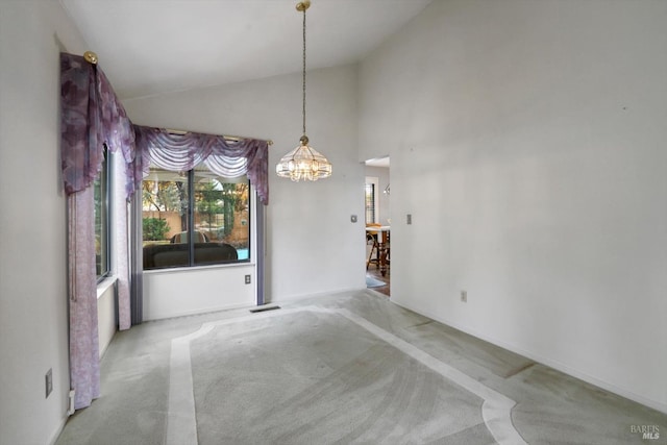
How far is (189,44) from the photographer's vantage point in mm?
2750

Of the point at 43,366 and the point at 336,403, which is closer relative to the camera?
the point at 43,366

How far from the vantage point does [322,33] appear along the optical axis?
3.65 meters

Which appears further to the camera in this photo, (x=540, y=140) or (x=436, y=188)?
(x=436, y=188)

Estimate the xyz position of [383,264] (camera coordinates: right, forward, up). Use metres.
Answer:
(1.11, 6.86, -0.94)

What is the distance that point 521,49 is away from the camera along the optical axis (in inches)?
111

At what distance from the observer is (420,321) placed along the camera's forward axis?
12.4 feet

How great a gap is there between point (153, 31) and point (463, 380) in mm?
3682

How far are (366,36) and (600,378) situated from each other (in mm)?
4513

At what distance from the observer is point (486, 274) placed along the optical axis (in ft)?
10.5

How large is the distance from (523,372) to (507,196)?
158cm

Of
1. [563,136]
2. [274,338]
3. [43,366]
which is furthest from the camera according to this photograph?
[274,338]

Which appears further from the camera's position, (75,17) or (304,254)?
(304,254)

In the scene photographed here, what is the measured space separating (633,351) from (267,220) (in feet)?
13.1

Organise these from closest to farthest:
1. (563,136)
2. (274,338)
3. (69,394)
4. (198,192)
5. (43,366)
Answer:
(43,366) < (69,394) < (563,136) < (274,338) < (198,192)

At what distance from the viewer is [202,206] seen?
416 cm

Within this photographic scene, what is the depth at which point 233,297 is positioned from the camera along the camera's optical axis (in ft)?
14.0

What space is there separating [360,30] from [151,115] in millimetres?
2831

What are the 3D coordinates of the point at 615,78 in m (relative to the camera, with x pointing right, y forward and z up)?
(2.06, 2.23, 1.05)

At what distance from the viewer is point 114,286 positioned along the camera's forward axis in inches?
134

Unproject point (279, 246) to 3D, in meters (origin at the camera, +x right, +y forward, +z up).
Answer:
(-0.81, 4.60, -0.36)

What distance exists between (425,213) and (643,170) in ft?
6.77

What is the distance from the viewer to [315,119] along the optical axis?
15.9 ft
